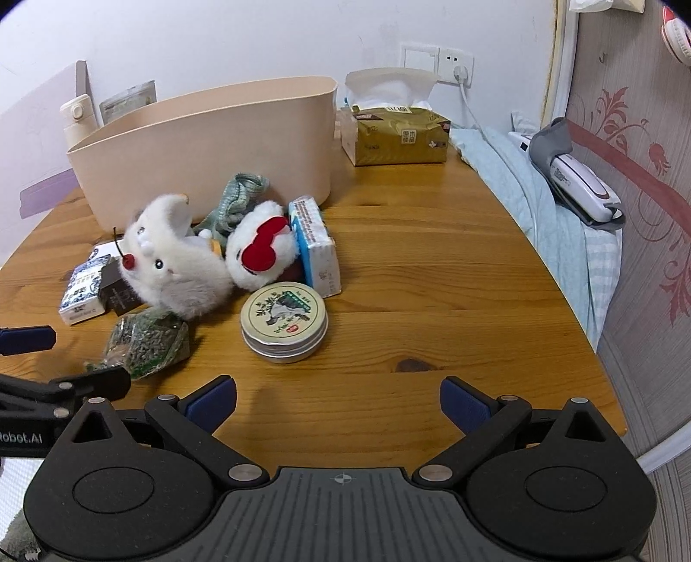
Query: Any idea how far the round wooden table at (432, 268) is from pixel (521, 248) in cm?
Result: 10.7cm
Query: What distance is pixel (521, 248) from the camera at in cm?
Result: Pixel (521, 248) sits about 27.5cm away.
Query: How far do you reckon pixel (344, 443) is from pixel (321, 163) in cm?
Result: The distance is about 23.2cm.
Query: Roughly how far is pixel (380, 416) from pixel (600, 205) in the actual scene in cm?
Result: Around 50.9cm.
